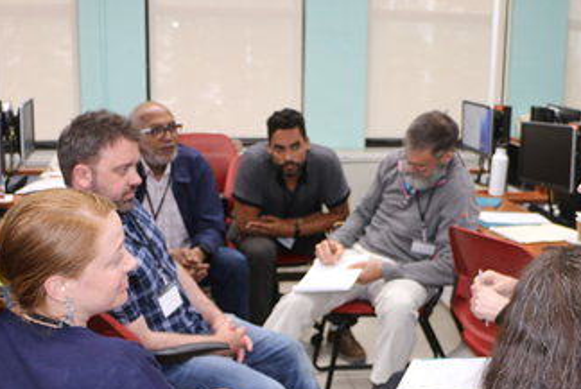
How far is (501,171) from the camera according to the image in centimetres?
465

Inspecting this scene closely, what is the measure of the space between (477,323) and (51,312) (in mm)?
1748

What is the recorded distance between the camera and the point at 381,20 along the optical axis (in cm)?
628

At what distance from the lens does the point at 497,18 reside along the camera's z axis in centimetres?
640

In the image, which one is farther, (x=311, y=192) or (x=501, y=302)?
(x=311, y=192)

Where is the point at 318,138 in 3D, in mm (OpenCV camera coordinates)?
(230, -443, 6344)

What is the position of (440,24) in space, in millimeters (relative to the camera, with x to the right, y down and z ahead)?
(1215, -1372, 6360)

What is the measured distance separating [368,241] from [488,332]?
963mm

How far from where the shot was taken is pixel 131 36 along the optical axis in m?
6.03

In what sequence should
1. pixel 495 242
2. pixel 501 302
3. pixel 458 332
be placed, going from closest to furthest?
pixel 501 302, pixel 495 242, pixel 458 332

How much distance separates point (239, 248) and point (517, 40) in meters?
3.57

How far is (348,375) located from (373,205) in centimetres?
82

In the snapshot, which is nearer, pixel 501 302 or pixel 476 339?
pixel 501 302

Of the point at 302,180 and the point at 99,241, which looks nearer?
the point at 99,241

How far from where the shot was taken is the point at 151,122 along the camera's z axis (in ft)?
12.0

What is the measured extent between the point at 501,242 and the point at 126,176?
1.24 metres

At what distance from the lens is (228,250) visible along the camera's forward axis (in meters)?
3.74

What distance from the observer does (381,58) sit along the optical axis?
250 inches

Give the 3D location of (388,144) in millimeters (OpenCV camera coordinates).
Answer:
(815, -415, 6494)

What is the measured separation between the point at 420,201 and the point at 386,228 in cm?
23

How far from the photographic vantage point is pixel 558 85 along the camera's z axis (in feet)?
21.3

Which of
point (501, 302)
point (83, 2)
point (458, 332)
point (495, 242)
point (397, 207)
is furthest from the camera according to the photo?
point (83, 2)

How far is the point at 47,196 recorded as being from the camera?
1637mm
